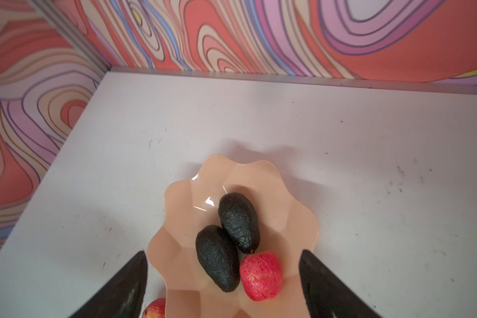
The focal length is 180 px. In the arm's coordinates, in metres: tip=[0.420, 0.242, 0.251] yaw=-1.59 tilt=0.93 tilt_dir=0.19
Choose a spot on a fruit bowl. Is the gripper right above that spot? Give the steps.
Fruit bowl: at (287, 221)
Going straight down, the gripper lands at: (256, 251)
Error right in the picture ≈ 0.051 m
Error up in the picture ≈ 0.039 m
Picture right, in the arm's axes = (cos(yaw), sin(yaw)) = (cos(-1.59), sin(-1.59)) = (-0.019, -1.000)
Picture up, in the arm's axes = (-sin(yaw), cos(yaw)) = (1.000, -0.019)
Move = error right * picture right + error up * picture up = 0.051 * (-0.019, -1.000) + 0.039 * (1.000, -0.019) = (0.038, -0.052) m
New position = tip + move = (0.420, 0.242) + (0.038, -0.052) = (0.458, 0.190) m
Distance to move = sqrt(0.038^2 + (-0.052)^2) = 0.064 m
Lined up (within 0.02 m)? 0.064 >= 0.02, so no
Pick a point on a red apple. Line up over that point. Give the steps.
Red apple: at (261, 274)
Going straight down, the gripper lands at: (256, 251)
Error right in the picture ≈ 0.007 m
Error up in the picture ≈ -0.026 m
Picture right, in the arm's axes = (cos(yaw), sin(yaw)) = (cos(-1.59), sin(-1.59)) = (-0.019, -1.000)
Picture up, in the arm's axes = (-sin(yaw), cos(yaw)) = (1.000, -0.019)
Move = error right * picture right + error up * picture up = 0.007 * (-0.019, -1.000) + (-0.026) * (1.000, -0.019) = (-0.026, -0.007) m
New position = tip + move = (0.420, 0.242) + (-0.026, -0.007) = (0.394, 0.235) m
Distance to move = sqrt((-0.026)^2 + (-0.007)^2) = 0.027 m
Lined up already (within 0.02 m)? 0.027 >= 0.02, so no
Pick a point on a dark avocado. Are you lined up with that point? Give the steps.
Dark avocado: at (236, 210)
Going straight down, the gripper lands at: (256, 251)
Error right in the picture ≈ -0.024 m
Error up in the picture ≈ 0.055 m
Picture right, in the arm's axes = (cos(yaw), sin(yaw)) = (cos(-1.59), sin(-1.59)) = (-0.019, -1.000)
Picture up, in the arm's axes = (-sin(yaw), cos(yaw)) = (1.000, -0.019)
Move = error right * picture right + error up * picture up = -0.024 * (-0.019, -1.000) + 0.055 * (1.000, -0.019) = (0.055, 0.023) m
New position = tip + move = (0.420, 0.242) + (0.055, 0.023) = (0.475, 0.265) m
Distance to move = sqrt(0.055^2 + 0.023^2) = 0.060 m
Lined up (within 0.02 m)? 0.060 >= 0.02, so no
